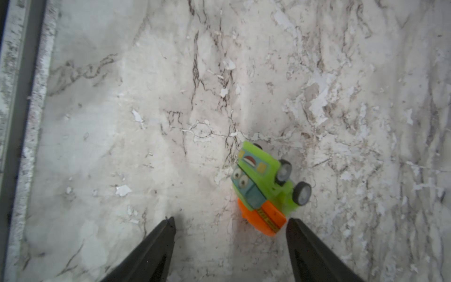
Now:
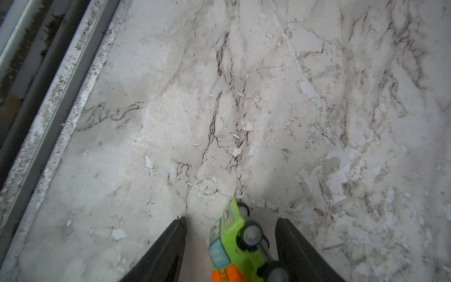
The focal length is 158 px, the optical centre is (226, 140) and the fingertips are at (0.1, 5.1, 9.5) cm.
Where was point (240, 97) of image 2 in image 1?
[218, 36]
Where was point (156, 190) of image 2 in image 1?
[152, 142]
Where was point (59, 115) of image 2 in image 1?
[21, 88]
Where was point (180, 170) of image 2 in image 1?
[171, 119]
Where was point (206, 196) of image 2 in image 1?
[202, 139]
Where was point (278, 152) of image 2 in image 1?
[263, 86]
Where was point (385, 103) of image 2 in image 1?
[353, 25]
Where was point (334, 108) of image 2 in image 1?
[309, 36]
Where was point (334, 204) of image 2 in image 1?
[318, 126]
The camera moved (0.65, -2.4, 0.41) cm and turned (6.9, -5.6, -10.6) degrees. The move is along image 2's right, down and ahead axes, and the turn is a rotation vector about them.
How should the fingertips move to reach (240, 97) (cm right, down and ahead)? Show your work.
Same point in image 1: (218, 36)
Lens distortion: small, but non-square pixels can throw off triangulation
Depth ≈ 11.0 cm
Right of the camera ≈ 1.0 cm
Down from the camera ≈ -2.7 cm
Offset = (right, down, depth) - fingertips = (1.0, -2.7, 11.0) - (0.1, 5.1, 9.5) = (0.9, -7.8, 1.5) cm
Between the fingers? no
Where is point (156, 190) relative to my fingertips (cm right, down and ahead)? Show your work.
Same point in image 1: (152, 142)
Lens distortion: small
Corrected for the turn = (152, 142) rotated by (-6.9, 5.6, 10.6) degrees = (169, 149)
Shift in y = 149 - 190 = -41 px
Pixels from centre = 149 - 140 = 9 px
Depth = (focal length × move down - pixels from centre × move ahead) / shift = (158 × (-2.4) - 9 × 0.41) / (-41) = (-379.2 - 3.69) / (-41) = -382.89 / (-41) = 9.3 cm
Right of the camera ≈ -4.1 cm
Down from the camera ≈ 2.8 cm
Offset = (right, down, depth) - fingertips = (-4.1, 2.8, 9.3) - (0.1, 5.1, 9.5) = (-4.2, -2.3, -0.2) cm
Between the fingers? no
